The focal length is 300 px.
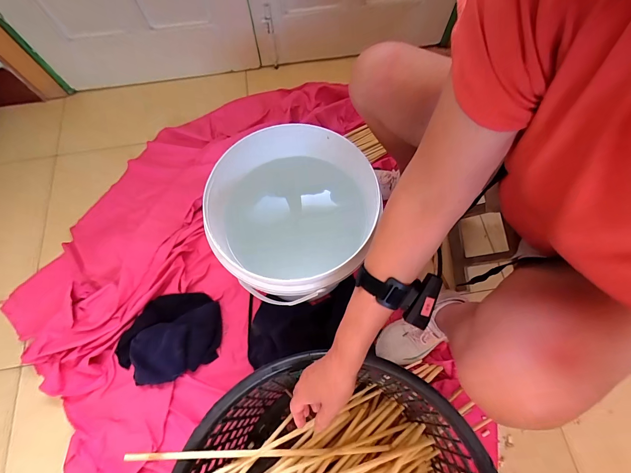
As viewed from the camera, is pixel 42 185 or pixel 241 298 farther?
pixel 42 185

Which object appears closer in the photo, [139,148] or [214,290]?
[214,290]

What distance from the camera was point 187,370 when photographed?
26.26 inches

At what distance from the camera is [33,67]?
2.864ft

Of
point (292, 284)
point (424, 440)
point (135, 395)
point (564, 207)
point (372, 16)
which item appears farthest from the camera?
point (372, 16)

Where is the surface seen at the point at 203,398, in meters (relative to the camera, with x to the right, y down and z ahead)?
(-0.251, 0.363, 0.664)

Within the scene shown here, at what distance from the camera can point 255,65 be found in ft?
3.074

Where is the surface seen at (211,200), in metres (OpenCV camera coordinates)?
(-0.181, -0.064, 0.517)

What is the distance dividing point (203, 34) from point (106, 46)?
1.014 feet

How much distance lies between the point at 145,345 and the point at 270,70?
86.6 centimetres

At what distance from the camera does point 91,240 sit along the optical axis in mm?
763

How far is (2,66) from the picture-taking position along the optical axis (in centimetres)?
84.7

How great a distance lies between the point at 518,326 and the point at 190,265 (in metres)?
0.691

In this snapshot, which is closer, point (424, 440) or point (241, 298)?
point (424, 440)

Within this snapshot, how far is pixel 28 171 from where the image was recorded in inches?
35.07

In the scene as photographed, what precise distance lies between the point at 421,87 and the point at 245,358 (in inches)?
25.83

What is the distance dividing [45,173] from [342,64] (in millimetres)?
983

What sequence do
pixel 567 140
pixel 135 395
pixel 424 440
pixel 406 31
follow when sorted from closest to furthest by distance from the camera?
pixel 567 140 < pixel 424 440 < pixel 135 395 < pixel 406 31

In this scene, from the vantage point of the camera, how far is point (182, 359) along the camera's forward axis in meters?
0.654

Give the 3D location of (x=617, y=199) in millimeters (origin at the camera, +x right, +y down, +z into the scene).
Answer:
(194, -24, 190)

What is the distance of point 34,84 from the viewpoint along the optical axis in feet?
2.973

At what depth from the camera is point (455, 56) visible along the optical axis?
0.735ft

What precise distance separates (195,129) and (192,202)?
0.242m
